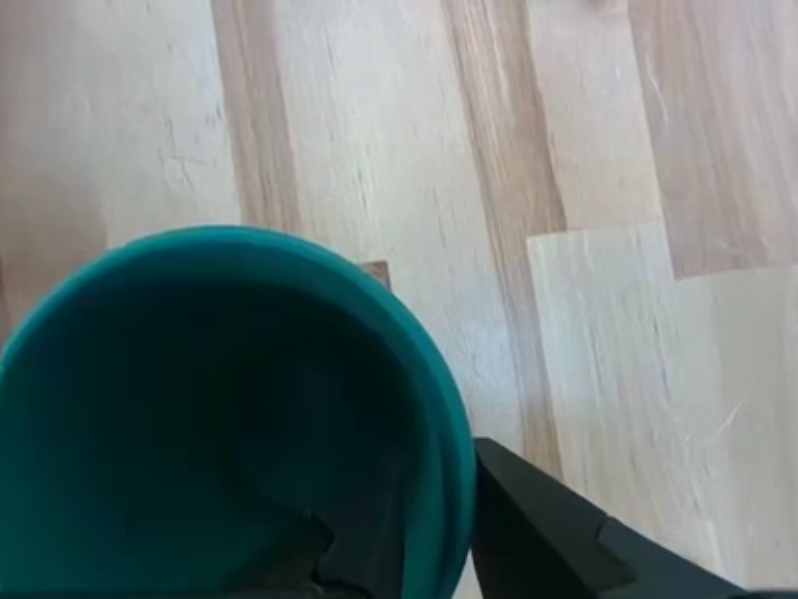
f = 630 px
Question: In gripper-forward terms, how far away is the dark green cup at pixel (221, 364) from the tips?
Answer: 1.7 in or so.

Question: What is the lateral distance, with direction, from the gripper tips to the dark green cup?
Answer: That's 1.9 in left.

